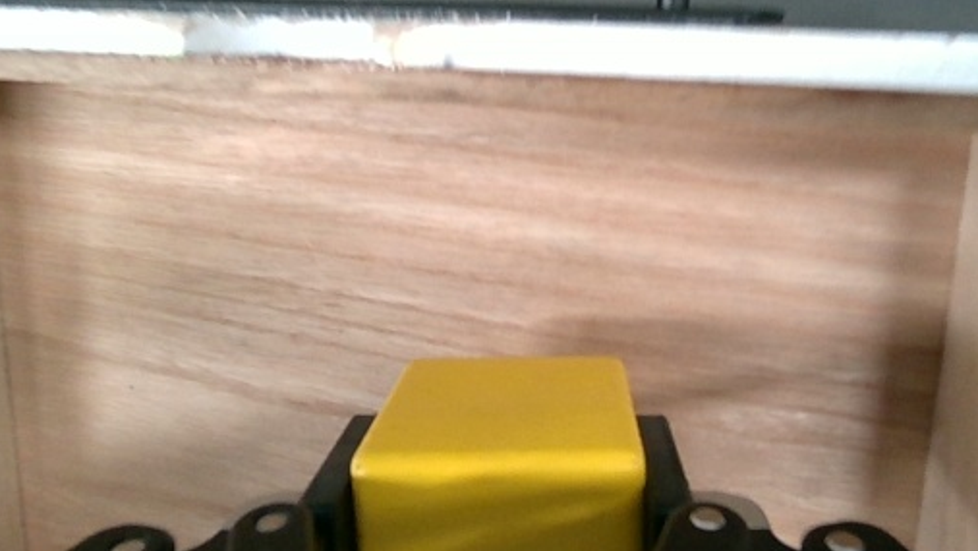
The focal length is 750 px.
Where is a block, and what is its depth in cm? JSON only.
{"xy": [495, 466], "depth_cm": 12.2}
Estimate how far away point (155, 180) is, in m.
0.231
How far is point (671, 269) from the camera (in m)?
0.206
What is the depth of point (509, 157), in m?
0.209
